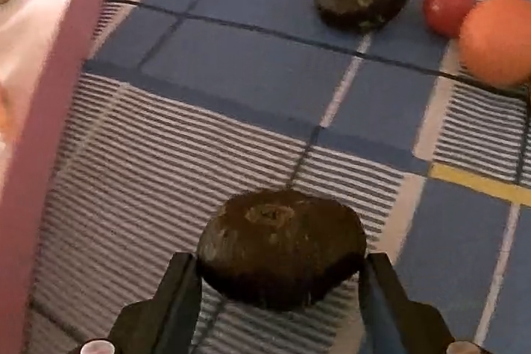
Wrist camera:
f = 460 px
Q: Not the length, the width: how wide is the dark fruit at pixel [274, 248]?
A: 0.041 meters
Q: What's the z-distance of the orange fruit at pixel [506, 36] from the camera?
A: 0.153 meters
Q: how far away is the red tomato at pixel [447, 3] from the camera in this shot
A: 0.181 meters
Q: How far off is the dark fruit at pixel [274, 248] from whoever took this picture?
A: 0.109 meters
